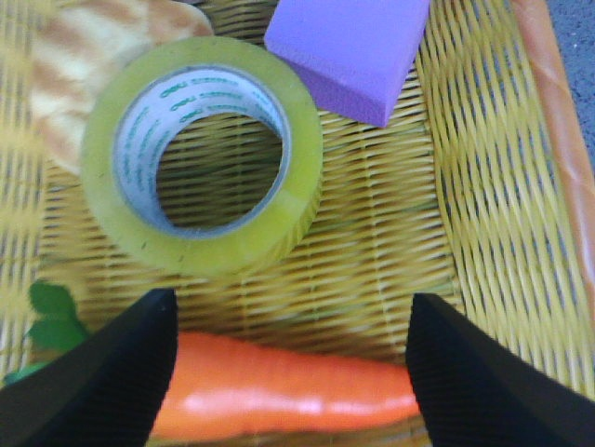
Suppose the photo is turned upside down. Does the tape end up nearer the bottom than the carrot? yes
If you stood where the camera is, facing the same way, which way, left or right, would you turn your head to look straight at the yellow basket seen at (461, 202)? right
